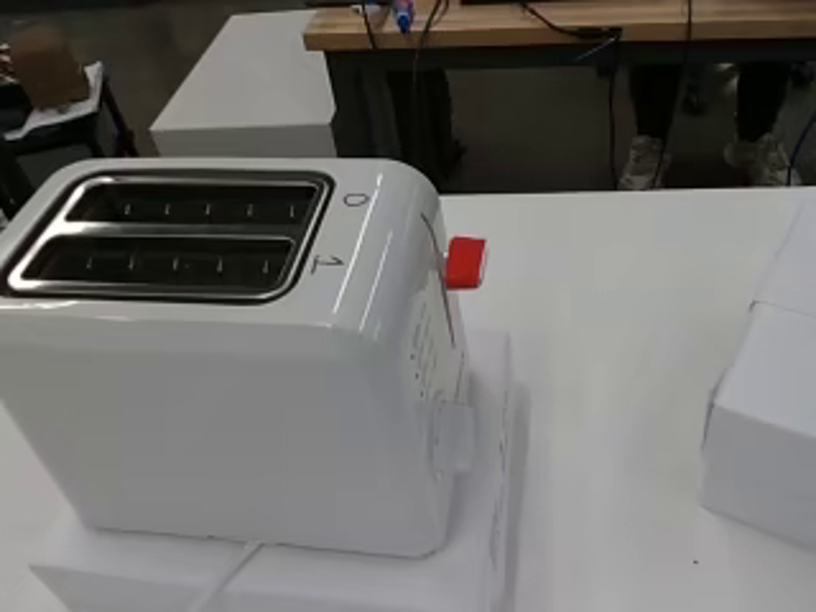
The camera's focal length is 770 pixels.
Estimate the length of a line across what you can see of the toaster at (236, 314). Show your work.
Physical size ≈ 21.6 cm
Endpoints: (234, 537), (239, 162)
Size in the image = √((239 − 234)² + (537 − 162)²) = 375 px
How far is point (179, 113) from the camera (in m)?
1.654
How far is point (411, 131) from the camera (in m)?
1.503
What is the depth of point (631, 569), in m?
0.490
